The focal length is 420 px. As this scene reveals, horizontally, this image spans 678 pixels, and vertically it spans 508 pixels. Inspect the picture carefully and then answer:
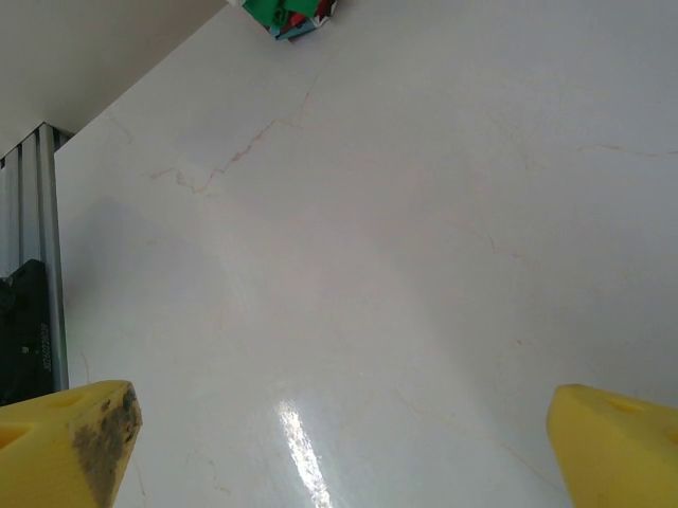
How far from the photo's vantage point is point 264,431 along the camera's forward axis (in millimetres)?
226

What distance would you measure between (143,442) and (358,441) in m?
0.14

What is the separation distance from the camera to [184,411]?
10.00 inches

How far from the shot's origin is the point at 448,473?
181 mm

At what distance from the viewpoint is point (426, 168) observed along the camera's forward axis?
244 mm

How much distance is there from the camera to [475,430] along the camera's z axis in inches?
7.19

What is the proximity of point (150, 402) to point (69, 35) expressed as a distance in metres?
0.41

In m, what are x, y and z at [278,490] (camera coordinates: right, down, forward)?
(-0.030, 0.121, 0.210)

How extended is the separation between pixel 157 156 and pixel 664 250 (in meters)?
0.37

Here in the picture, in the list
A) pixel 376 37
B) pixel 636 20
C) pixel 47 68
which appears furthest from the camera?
pixel 47 68

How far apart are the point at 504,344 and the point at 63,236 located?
394mm

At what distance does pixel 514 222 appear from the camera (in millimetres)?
210

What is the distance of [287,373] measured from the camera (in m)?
0.23

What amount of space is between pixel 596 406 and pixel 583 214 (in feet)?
0.48

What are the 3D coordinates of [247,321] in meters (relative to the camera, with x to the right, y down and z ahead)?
(-0.056, 0.042, 0.259)

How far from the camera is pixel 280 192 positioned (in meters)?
0.29

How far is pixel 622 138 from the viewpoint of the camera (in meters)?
0.20

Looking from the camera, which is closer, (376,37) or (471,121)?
(471,121)

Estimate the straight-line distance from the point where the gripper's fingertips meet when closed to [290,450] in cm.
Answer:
14.2

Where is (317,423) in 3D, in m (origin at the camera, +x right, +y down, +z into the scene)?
(-0.010, 0.088, 0.215)

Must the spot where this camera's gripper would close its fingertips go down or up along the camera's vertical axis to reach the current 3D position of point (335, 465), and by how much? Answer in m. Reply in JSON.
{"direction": "down", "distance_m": 0.070}

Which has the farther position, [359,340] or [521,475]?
[359,340]

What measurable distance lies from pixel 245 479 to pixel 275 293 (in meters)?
0.10

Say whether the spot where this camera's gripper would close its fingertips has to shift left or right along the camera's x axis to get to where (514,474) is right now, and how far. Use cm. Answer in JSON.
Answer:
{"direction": "right", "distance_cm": 7.2}

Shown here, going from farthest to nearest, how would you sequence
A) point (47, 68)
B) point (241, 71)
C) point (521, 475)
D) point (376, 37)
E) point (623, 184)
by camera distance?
point (47, 68) → point (241, 71) → point (376, 37) → point (623, 184) → point (521, 475)

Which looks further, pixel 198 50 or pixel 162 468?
pixel 198 50

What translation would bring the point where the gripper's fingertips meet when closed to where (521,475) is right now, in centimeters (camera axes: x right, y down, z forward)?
(7.4, 5.7, 7.5)
